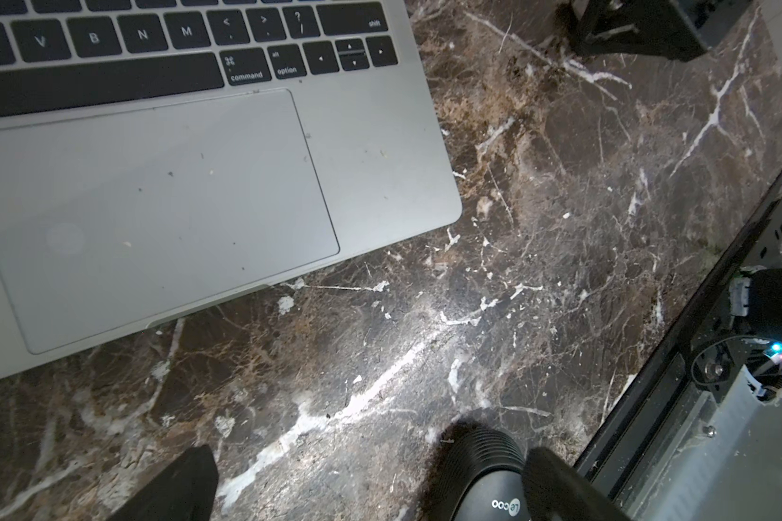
Prompt: If you extend the line from the trackpad through the black wireless mouse beyond the black wireless mouse, does it keep heading left or right horizontally?
Response: right

Prompt: Turn this photo upside down. Is the trackpad then to the left or right of the gripper?
Response: right

Prompt: If you crop this photo a little at a time from the top edge, which of the trackpad or the black wireless mouse gets cut off first?
Response: the trackpad

Prompt: If you swept your eyes up from the bottom edge of the picture, which of the trackpad or the black wireless mouse would you come to first?
Response: the black wireless mouse

